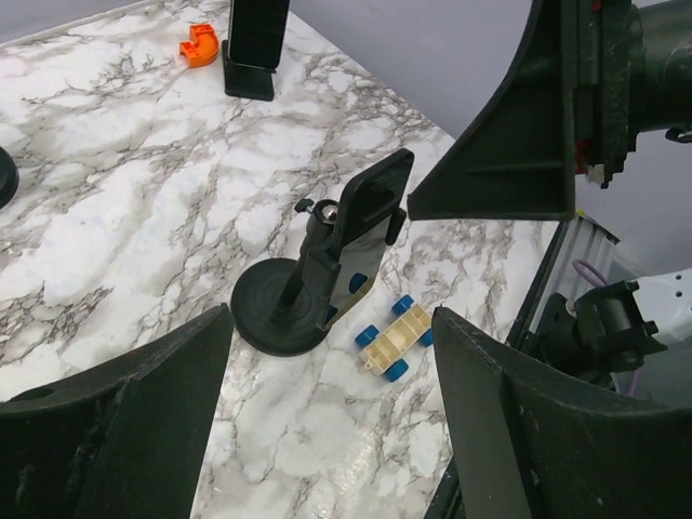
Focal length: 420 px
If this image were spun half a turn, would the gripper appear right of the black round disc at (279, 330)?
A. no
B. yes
A
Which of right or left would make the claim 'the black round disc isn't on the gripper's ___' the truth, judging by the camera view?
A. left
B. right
B
